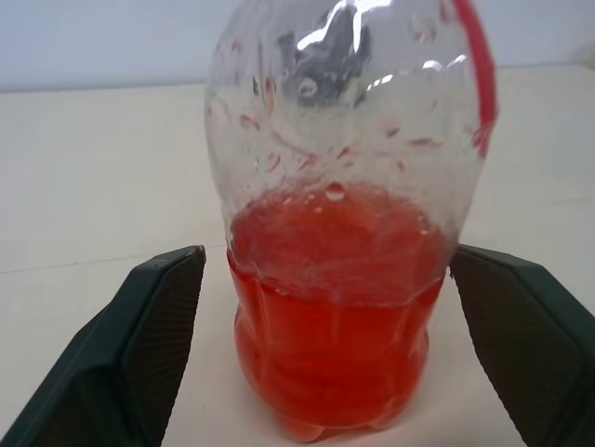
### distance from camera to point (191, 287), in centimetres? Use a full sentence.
The distance from the camera to point (191, 287) is 8.9 centimetres.

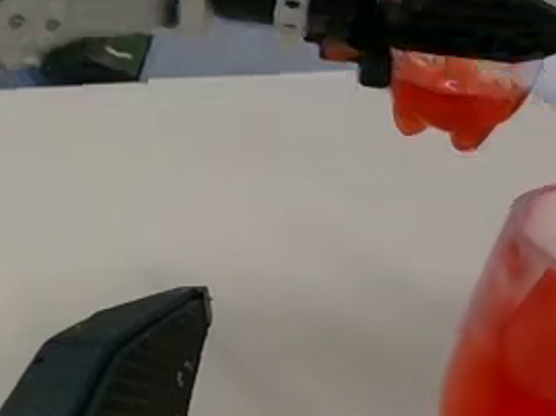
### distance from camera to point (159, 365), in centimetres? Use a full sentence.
The distance from the camera to point (159, 365) is 8.6 centimetres.

